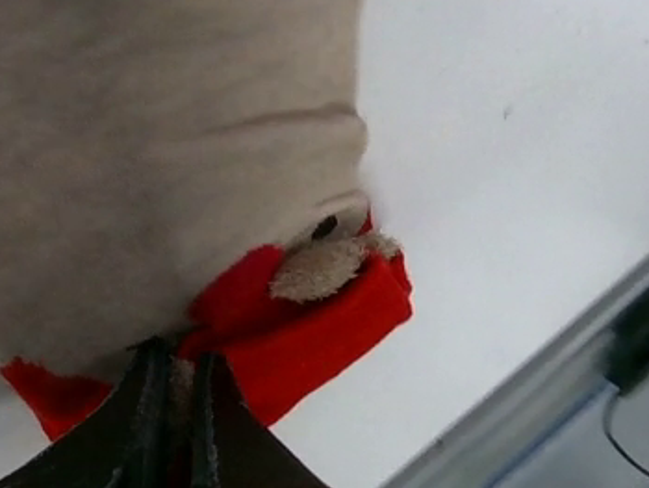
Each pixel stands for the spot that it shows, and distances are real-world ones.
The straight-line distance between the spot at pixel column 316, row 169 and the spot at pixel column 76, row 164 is 0.047 m.
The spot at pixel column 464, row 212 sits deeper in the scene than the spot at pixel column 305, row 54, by 0.079 m.
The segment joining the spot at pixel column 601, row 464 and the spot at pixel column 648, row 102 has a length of 0.309 m.
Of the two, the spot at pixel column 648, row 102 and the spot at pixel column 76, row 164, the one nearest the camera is the spot at pixel column 76, row 164.
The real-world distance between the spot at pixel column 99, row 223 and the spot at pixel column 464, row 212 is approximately 0.118 m.
